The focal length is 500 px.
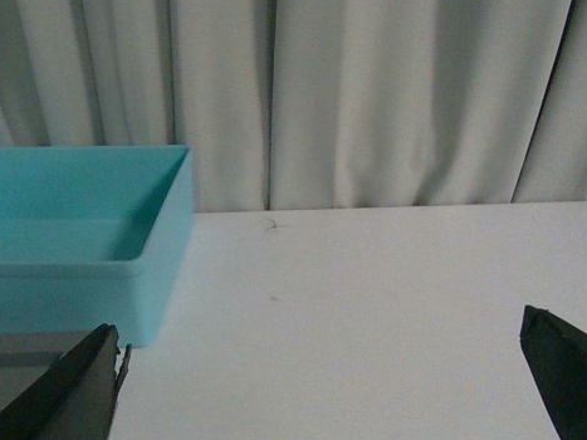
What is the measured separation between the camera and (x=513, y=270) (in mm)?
559

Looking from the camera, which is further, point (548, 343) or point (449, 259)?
point (449, 259)

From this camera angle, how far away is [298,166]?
62.5cm

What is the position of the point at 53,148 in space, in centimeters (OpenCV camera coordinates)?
(-28.6, -8.5, 57.7)

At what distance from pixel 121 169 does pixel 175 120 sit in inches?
3.50

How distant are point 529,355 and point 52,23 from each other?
0.551 meters

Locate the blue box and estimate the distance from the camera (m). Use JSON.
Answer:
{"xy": [21, 249], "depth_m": 0.574}

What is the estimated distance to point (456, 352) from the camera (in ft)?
1.498

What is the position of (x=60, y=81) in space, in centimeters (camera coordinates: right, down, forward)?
(-25.9, -15.5, 53.8)

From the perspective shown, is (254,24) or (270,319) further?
(254,24)

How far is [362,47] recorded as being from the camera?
1.783 feet

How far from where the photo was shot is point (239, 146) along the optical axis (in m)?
0.608

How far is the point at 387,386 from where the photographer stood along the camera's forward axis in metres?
0.421

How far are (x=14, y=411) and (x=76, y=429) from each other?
1.1cm

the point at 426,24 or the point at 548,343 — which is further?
the point at 426,24

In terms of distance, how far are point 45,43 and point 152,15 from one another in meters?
0.119

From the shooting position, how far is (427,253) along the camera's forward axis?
587 millimetres

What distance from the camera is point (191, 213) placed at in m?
0.611
